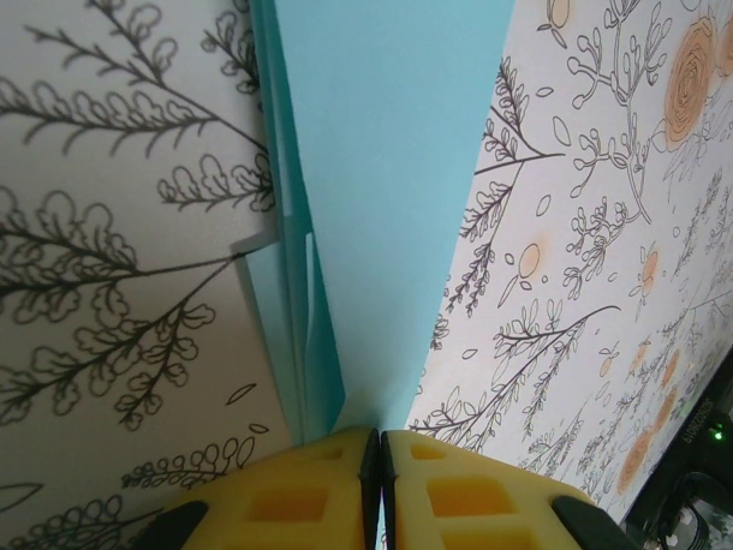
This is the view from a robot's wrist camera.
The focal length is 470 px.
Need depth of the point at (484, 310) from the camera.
10.9cm.

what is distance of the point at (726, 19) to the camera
15.8cm.

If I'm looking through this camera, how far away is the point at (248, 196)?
6.2cm.

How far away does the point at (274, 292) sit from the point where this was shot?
6.9cm.

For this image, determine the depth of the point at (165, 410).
6.3cm.

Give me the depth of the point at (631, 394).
21.5cm.

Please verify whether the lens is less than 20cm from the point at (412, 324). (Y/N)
Y.

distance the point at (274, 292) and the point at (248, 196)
1.5cm.

